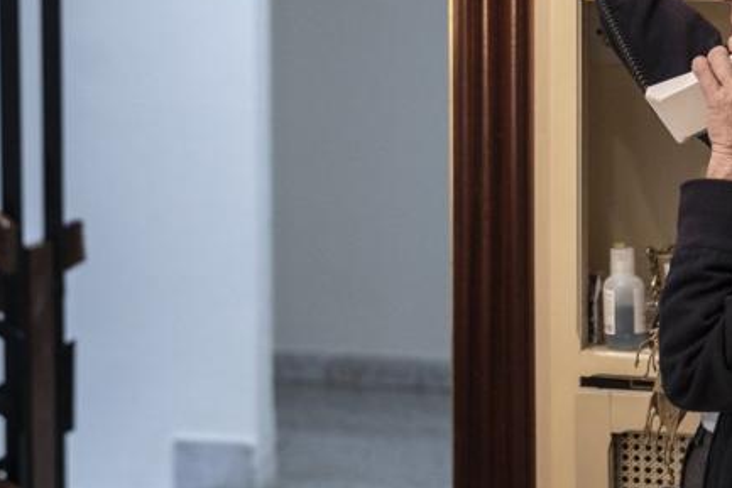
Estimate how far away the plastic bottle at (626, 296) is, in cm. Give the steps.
Endpoints: (621, 244), (624, 348)
Real size ~ 13.4 cm
Apparent size = sqrt((624 - 621)**2 + (348 - 244)**2) = 104 px
Focal length ~ 1520 px
Depth = focal length * real size / apparent size = 1520 * 13.4 / 104 = 195.8 cm
